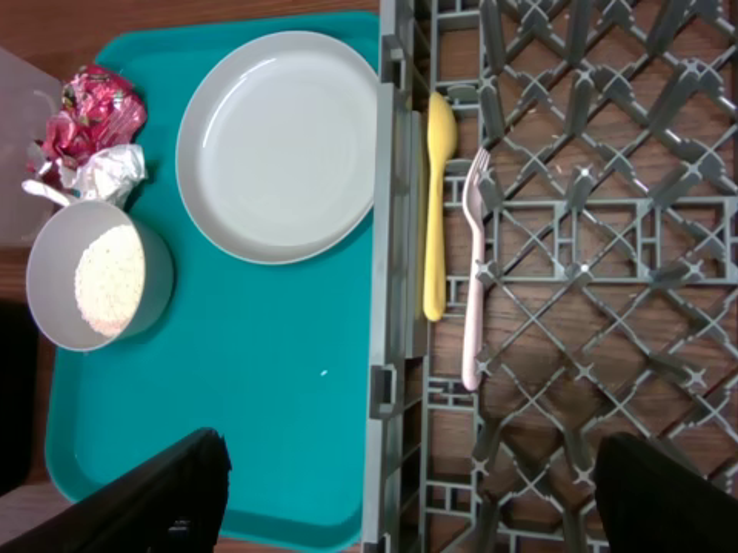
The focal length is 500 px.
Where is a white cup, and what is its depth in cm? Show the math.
Pixel: (85, 220)
Opposite edges: (27, 297), (166, 246)
Apparent size = √((166 − 27)² + (297 − 246)²) = 148 px
Real size ≈ 12.0 cm
Distance from the camera = focal length × real size / apparent size = 500 × 12.0 / 148 = 40.5 cm
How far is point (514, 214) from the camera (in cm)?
35.0
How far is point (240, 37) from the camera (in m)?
0.421
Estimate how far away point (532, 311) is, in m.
0.343
